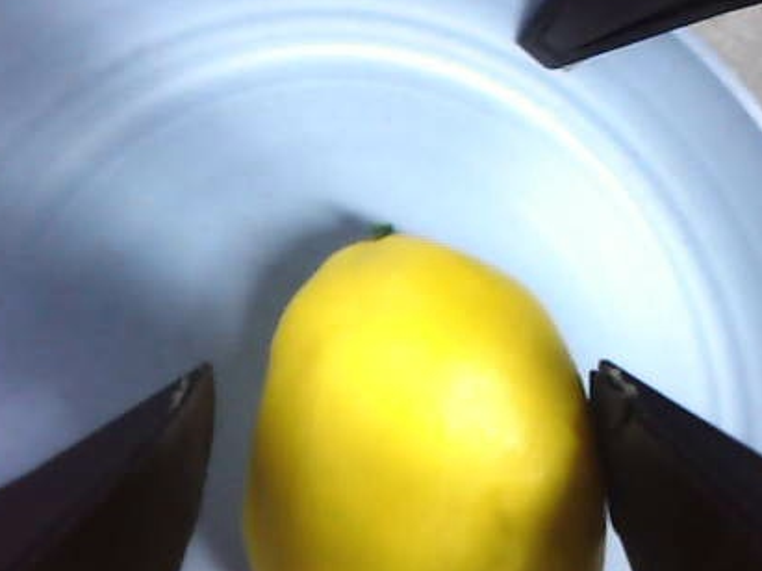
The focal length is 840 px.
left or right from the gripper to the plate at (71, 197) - left
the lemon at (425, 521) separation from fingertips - 0.02 m
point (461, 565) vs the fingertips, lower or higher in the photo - lower
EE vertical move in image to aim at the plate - up
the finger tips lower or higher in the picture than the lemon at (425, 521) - higher
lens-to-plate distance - 0.19 m
